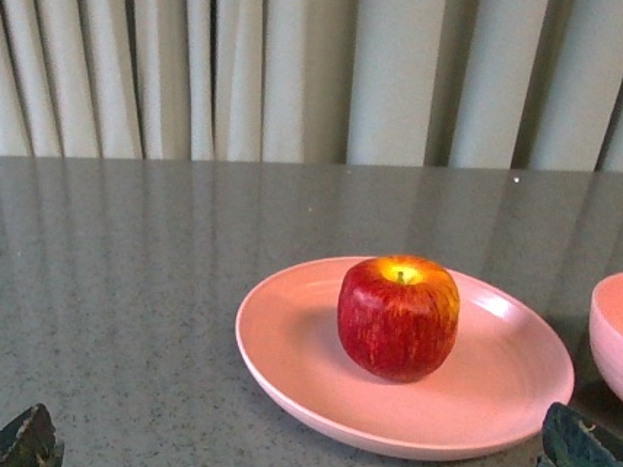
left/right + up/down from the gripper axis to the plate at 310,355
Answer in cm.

It's 3.8 centimetres to the right and 15.1 centimetres down.

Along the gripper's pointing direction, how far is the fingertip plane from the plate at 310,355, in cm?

22.1 centimetres in the pointing direction.

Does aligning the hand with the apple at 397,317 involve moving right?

Yes.

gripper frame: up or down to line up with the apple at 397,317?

In the gripper frame, pointing straight at the apple at 397,317 requires the gripper to move down.

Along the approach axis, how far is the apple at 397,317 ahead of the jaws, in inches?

Still 7.2 inches.

